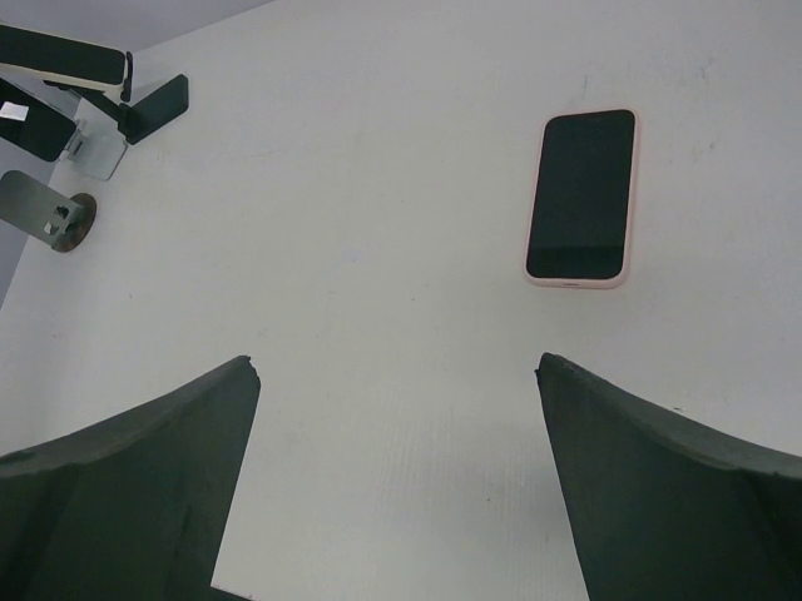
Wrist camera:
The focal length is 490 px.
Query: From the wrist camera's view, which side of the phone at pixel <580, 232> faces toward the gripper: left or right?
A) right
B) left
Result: B
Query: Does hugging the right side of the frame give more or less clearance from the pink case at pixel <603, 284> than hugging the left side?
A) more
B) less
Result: B
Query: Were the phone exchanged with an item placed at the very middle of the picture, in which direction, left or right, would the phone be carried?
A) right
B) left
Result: B
